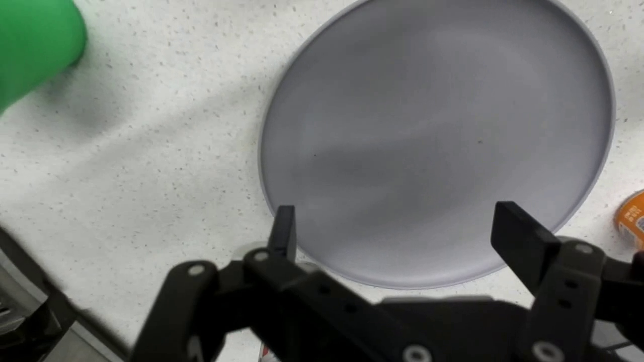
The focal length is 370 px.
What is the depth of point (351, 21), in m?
0.236
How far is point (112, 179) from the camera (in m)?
0.310
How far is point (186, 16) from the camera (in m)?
0.244
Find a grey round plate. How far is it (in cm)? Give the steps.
Position in the image: (439, 114)
Endpoints: (260, 144), (609, 144)
Size in pixels = 609 − 260 = 349 px
Actual size ≈ 26.0 cm
Distance = focal length × actual size / size in pixels = 370 × 26.0 / 349 = 27.6 cm
